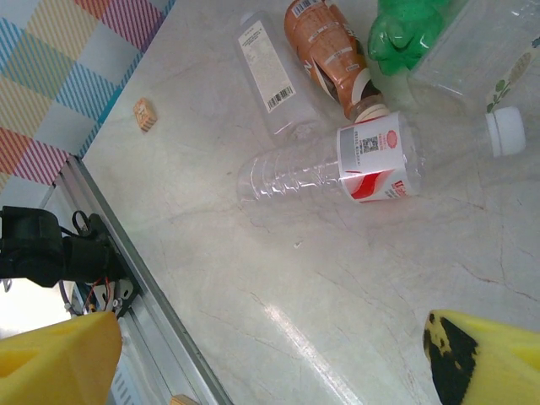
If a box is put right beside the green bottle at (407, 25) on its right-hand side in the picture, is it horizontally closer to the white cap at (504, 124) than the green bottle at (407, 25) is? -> Yes
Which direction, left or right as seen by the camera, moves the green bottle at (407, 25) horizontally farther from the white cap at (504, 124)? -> Left
